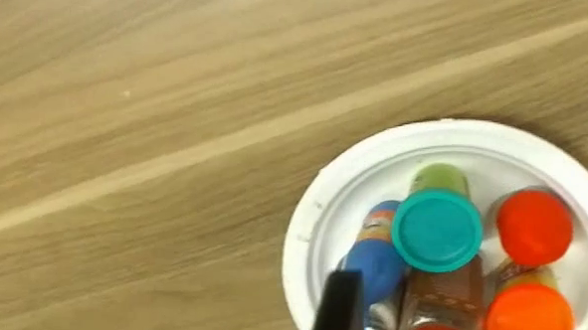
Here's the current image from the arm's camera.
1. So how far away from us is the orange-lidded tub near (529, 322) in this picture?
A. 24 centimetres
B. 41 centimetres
B
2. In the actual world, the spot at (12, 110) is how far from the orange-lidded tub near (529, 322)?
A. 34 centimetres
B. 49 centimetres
A
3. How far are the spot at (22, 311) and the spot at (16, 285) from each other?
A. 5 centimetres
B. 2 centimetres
B
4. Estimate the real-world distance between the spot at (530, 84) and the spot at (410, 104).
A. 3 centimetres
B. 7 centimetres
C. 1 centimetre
B
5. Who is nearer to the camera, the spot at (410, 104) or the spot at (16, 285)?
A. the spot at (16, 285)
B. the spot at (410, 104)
B
